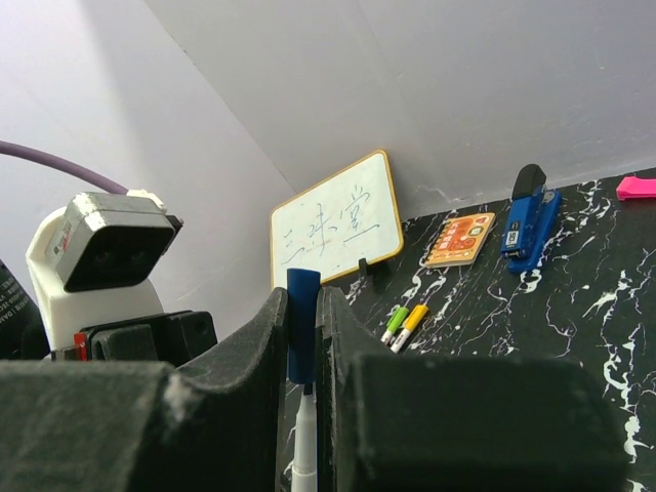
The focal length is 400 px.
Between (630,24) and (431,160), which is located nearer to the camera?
(630,24)

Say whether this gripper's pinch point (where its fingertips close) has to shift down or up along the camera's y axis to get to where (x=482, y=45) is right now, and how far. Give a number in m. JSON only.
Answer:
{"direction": "up", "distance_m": 0.277}

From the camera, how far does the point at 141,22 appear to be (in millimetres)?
803

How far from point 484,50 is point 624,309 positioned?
1.157 feet

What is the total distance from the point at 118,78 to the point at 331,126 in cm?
42.1

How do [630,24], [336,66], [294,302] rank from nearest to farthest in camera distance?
[294,302]
[630,24]
[336,66]

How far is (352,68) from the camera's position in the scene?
652 millimetres

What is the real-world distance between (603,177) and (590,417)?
0.596 m

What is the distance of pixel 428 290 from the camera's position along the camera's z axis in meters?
0.552

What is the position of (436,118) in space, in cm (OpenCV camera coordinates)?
(16.7, -20.4, 62.5)

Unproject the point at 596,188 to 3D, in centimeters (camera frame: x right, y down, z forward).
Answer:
(33.6, -7.8, 50.1)

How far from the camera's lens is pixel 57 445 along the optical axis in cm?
2.9

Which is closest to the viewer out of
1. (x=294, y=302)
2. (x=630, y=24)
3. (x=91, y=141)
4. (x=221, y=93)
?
(x=294, y=302)

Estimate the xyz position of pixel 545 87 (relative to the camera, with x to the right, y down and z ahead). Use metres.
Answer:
(0.272, -0.203, 0.500)

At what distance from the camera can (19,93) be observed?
674 mm

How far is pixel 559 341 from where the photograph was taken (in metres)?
0.365

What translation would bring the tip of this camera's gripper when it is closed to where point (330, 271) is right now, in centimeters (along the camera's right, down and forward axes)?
(1.1, 2.1, 56.6)

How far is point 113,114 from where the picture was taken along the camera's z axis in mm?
758

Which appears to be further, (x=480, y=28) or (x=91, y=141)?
(x=91, y=141)

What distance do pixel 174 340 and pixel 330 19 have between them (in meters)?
0.578

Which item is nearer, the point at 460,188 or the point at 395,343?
the point at 395,343

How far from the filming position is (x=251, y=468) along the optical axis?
2.53 inches

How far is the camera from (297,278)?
14.0 cm

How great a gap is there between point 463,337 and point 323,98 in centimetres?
49.7

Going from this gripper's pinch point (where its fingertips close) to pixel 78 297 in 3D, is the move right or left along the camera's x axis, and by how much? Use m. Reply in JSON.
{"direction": "left", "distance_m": 0.105}

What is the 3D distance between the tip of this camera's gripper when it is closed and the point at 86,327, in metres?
0.106
